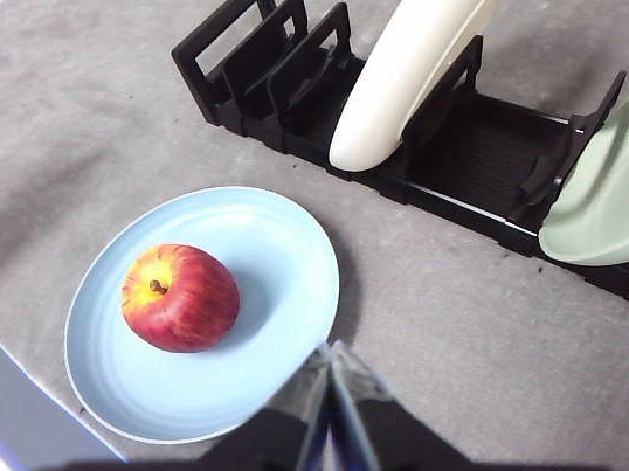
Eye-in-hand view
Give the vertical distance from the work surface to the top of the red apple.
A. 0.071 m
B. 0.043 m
A
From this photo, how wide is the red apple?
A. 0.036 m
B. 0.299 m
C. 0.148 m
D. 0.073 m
D
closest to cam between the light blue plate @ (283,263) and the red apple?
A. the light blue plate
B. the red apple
B
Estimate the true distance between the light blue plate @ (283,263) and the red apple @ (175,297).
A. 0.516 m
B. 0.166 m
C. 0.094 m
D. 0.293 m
C
